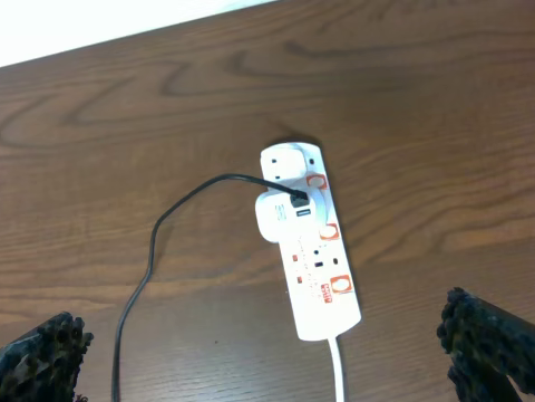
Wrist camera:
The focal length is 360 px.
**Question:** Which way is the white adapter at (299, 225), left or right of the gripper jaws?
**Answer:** The white adapter at (299, 225)? right.

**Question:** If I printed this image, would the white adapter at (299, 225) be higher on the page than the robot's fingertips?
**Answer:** Yes.

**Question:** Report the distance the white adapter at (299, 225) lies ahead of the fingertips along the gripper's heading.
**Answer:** 23.8 cm from the fingertips.

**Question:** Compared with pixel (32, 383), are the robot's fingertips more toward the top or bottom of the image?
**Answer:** The robot's fingertips are nearer the top of the image than pixel (32, 383).

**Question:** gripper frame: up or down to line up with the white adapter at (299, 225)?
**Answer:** The gripper should go down.

